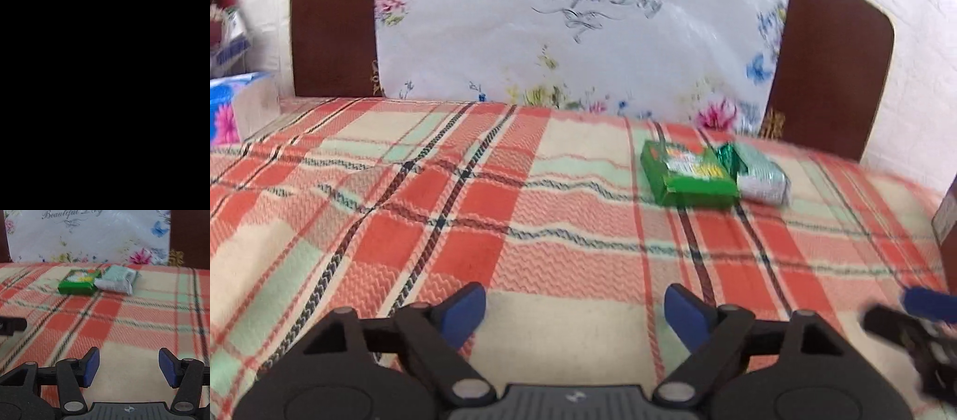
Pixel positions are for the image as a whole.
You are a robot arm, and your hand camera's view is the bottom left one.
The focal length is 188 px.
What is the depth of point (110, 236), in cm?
40.4
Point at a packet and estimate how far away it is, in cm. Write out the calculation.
Location: (118, 280)
Edge pixels: (101, 275), (133, 283)
Size in pixels = √((133 − 101)² + (283 − 275)²) = 33 px
Real size ≈ 4.9 cm
Depth = focal length × real size / size in pixels = 188 × 4.9 / 33 = 27.9 cm
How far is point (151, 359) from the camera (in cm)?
17.6
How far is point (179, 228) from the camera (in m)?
0.369
